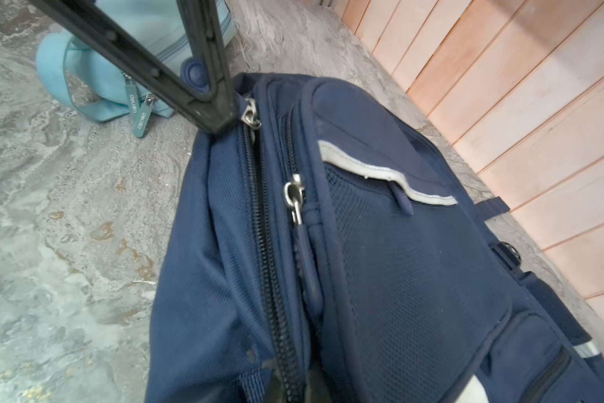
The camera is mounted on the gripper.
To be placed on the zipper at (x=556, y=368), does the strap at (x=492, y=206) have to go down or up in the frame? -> Down.
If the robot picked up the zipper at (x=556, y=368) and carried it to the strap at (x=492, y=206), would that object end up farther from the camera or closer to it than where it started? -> Farther.
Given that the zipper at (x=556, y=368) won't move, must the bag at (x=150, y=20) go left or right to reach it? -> Right.
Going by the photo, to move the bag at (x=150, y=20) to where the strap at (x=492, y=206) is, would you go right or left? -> Right.
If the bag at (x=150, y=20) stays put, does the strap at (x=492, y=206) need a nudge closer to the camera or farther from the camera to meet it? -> Closer.
